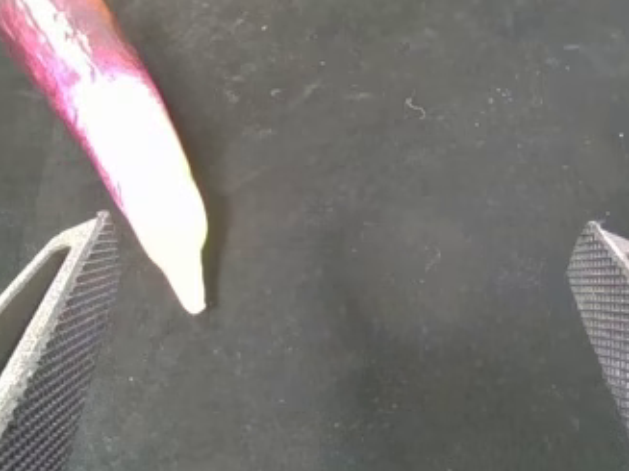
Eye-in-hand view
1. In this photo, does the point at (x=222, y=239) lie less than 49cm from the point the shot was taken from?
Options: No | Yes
Yes
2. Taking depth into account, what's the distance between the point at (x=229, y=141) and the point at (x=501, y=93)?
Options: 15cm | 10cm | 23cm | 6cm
15cm
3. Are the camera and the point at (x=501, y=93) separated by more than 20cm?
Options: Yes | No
Yes
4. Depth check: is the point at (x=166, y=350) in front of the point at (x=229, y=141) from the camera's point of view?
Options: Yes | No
Yes
